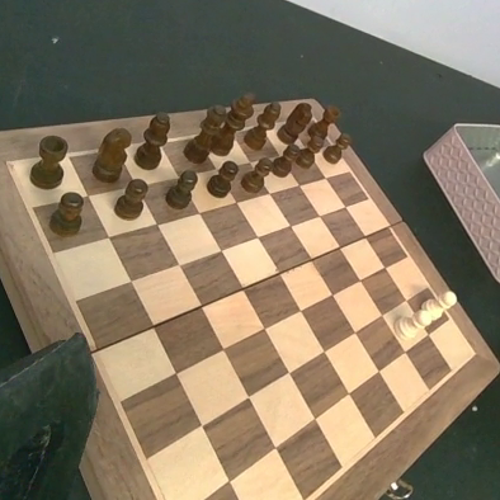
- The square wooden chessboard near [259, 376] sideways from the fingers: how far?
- left: 0.038 metres
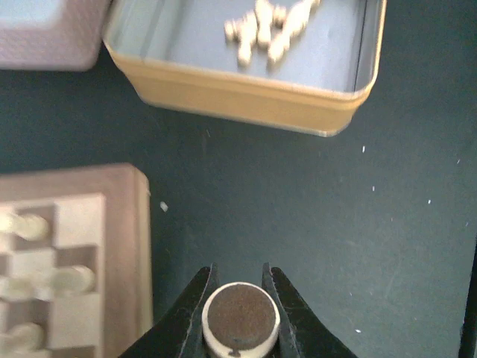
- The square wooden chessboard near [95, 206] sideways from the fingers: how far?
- left: 0.101 metres
